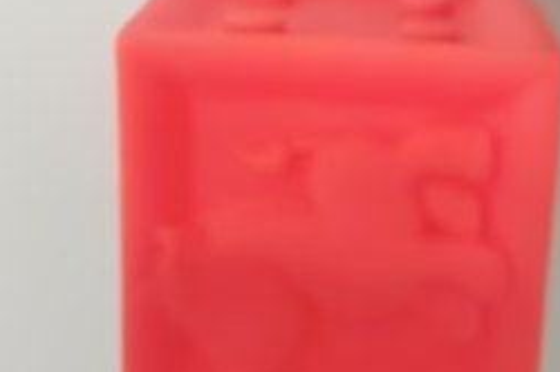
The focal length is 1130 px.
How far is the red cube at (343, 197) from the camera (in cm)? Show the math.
True span ≈ 5.3 cm
Edges: (124, 190), (551, 204)
Span in the image = √((551 - 124)² + (204 - 190)²) = 427 px
Depth = focal length × true span / span in the image = 1130 × 5.3 / 427 = 14.0 cm
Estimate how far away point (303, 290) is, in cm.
14.4
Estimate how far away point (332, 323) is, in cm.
14.6
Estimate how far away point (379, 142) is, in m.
0.14
